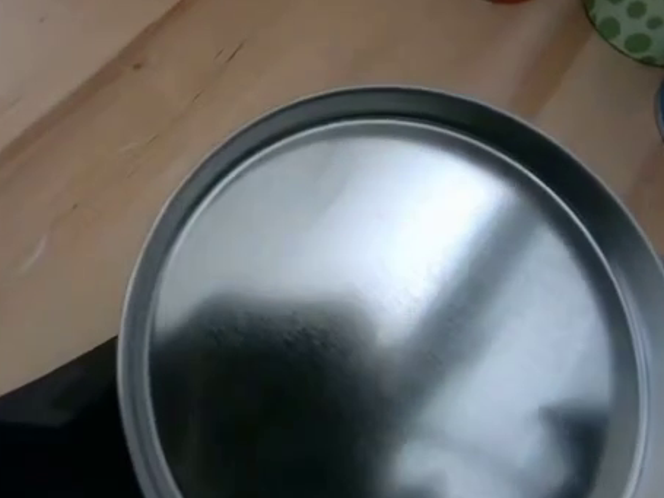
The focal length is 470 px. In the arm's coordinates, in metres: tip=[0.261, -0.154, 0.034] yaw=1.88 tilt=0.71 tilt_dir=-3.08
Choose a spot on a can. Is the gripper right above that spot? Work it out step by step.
Can: at (661, 12)
Where the gripper would land: (351, 326)
Error right in the picture ≈ 0.138 m
Error up in the picture ≈ 0.131 m
Picture right, in the arm's axes = (cos(yaw), sin(yaw)) = (cos(1.88), sin(1.88)) = (-0.304, 0.953)
Picture up, in the arm's axes = (-sin(yaw), cos(yaw)) = (-0.953, -0.304)
Move = error right × picture right + error up × picture up = 0.138 × (-0.304, 0.953) + 0.131 × (-0.953, -0.304) = (-0.167, 0.092) m
New position = tip + move = (0.261, -0.154) + (-0.167, 0.092) = (0.094, -0.062) m
Distance to move = √((-0.167)² + 0.092²) = 0.191 m
Lined up (within 0.02 m)? 0.191 ≥ 0.02, so no
